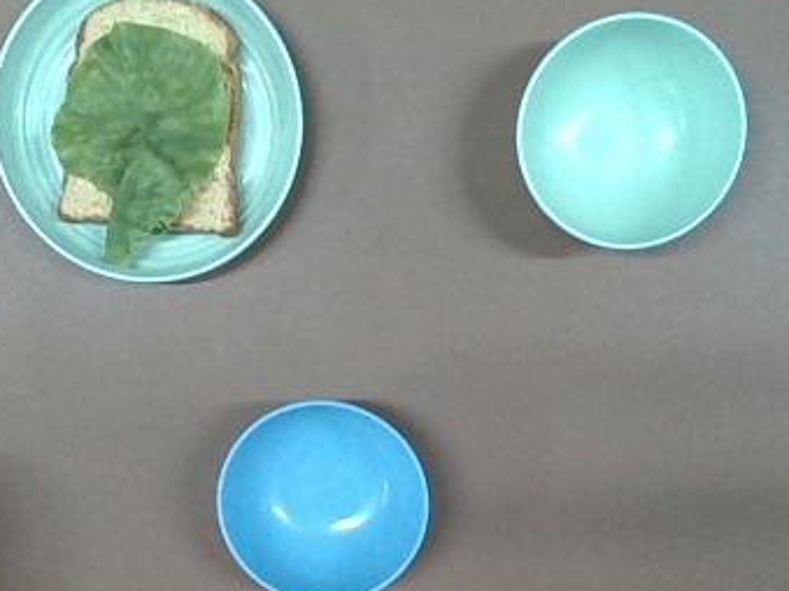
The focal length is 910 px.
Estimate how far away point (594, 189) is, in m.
0.575
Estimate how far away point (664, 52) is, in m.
0.539
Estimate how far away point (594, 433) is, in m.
0.616
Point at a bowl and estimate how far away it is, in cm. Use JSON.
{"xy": [634, 105], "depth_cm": 56.7}
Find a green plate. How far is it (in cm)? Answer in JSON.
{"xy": [33, 61], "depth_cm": 57.4}
